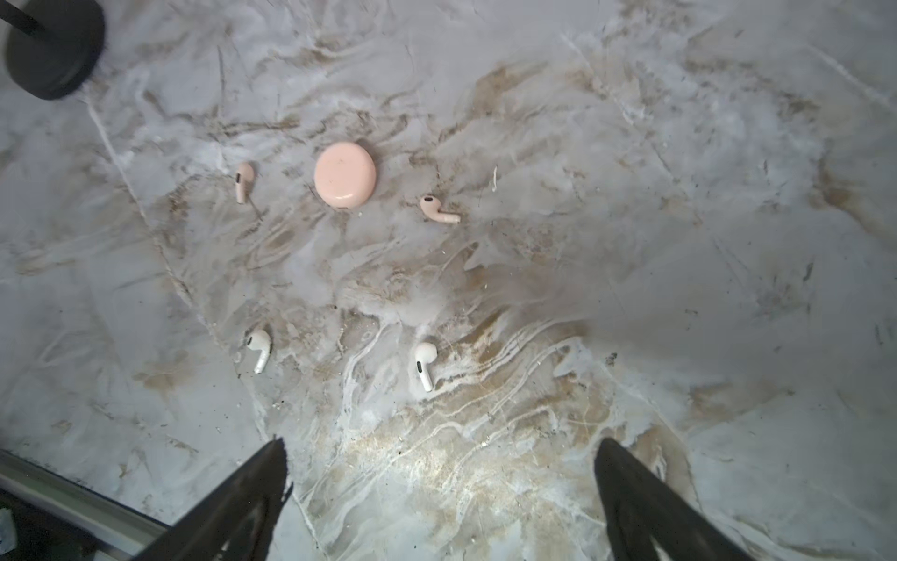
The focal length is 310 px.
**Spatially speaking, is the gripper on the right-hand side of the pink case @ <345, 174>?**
yep

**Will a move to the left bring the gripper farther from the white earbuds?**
nope

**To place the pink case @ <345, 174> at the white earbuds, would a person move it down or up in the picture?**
down

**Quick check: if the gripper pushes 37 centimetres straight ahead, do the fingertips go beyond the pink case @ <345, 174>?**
yep

